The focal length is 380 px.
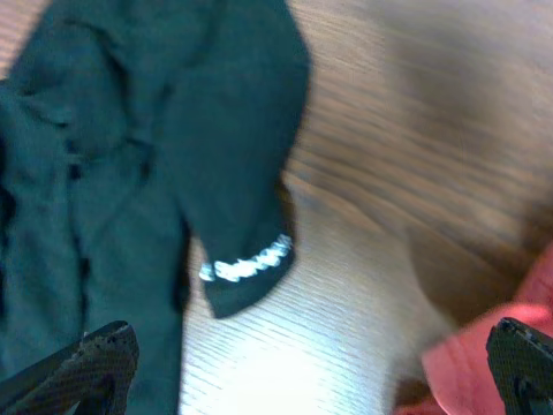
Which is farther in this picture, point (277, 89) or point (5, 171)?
point (5, 171)

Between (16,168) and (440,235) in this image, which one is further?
(16,168)

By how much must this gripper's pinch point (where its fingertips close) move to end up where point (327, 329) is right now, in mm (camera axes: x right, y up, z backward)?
(24, -43, -141)

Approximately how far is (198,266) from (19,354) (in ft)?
0.416

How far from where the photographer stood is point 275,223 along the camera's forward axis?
0.743 feet

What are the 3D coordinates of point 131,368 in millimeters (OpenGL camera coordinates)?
(-37, -41, -99)

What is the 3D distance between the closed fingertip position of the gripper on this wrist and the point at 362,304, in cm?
14.9

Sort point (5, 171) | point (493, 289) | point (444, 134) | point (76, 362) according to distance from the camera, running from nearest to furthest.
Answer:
point (76, 362), point (493, 289), point (444, 134), point (5, 171)

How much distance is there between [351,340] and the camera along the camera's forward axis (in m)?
0.232

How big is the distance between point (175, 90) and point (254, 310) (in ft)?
0.513

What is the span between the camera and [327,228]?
24.5 cm

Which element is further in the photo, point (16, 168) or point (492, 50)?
point (16, 168)

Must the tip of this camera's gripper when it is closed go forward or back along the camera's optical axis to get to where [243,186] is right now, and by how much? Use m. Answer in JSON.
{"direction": "forward", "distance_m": 0.139}

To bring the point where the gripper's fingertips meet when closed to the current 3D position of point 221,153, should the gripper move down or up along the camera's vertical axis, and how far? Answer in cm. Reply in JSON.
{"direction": "up", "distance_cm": 6.8}

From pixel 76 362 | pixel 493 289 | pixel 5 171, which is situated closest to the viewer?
pixel 76 362

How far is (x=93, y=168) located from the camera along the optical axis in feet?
0.836

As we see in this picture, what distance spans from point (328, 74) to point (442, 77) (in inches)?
3.11

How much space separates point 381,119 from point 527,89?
10.0 cm

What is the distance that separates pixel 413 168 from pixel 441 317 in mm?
97

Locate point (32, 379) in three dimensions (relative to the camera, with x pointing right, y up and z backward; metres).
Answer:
(-0.041, -0.029, -0.067)

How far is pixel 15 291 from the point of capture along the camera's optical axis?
0.857 ft

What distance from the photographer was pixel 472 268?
22.5 cm

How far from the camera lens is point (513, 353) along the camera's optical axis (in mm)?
79

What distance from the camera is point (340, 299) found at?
9.32 inches

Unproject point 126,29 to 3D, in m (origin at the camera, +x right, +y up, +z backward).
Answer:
(-0.106, 0.127, -0.277)

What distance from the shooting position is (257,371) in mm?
239

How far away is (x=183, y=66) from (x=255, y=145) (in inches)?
3.10
